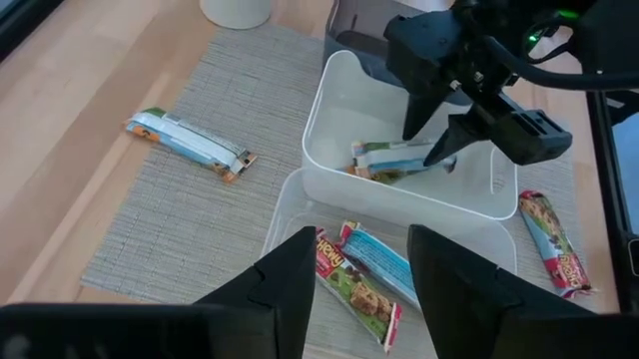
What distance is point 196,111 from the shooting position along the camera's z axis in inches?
14.30

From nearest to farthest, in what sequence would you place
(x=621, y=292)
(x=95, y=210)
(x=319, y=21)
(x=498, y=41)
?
(x=498, y=41) < (x=95, y=210) < (x=621, y=292) < (x=319, y=21)

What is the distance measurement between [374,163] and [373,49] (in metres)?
0.20

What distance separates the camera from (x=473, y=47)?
23.1 centimetres

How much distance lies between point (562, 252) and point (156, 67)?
20.10 inches

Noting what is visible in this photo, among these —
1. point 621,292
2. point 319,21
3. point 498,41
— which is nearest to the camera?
point 498,41

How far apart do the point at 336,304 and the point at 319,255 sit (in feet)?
0.17

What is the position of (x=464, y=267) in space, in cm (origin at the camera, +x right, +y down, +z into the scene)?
(3.2, 1.9, 7.2)

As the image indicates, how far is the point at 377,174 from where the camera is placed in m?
0.34

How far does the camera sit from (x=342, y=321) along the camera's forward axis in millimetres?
298

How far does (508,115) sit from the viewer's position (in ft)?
0.78

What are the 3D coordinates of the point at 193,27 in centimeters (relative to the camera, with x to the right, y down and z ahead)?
(-16.7, -20.2, 41.5)

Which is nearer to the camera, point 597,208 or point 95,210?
point 95,210

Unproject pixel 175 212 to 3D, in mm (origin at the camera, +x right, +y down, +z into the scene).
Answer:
(-142, 29, 312)

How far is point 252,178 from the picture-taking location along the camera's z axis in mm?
341

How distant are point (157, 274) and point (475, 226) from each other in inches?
11.43

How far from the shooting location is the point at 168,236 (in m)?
0.30

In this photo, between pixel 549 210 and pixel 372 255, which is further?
pixel 549 210

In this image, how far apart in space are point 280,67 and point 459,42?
240 millimetres

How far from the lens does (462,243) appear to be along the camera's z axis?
0.33 metres

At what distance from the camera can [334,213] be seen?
334 millimetres

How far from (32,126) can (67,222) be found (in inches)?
4.56

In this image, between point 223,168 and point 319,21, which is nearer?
point 223,168
